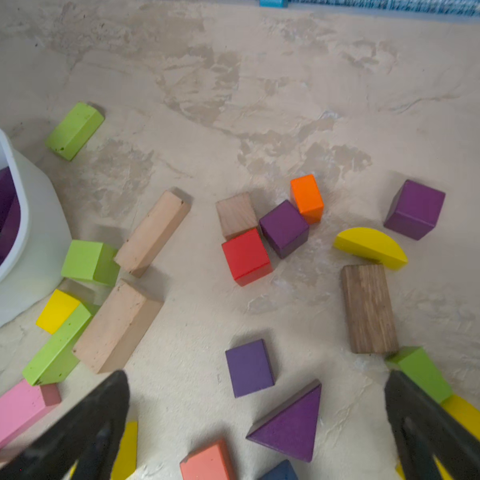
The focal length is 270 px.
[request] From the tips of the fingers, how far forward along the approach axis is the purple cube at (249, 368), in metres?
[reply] 0.073 m
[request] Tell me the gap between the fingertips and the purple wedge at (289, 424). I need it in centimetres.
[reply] 9.7 cm
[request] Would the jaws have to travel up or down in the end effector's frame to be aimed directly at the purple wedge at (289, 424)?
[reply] down
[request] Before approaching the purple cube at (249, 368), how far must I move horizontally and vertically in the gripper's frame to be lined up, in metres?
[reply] left 0.008 m, then down 0.078 m
